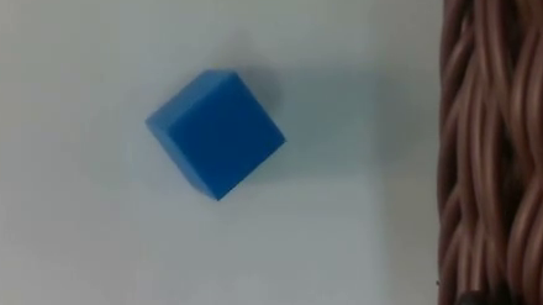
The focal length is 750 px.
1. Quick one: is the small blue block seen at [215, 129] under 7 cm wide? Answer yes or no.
Yes.
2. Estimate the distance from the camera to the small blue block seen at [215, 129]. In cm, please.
Looks like 24.3 cm.
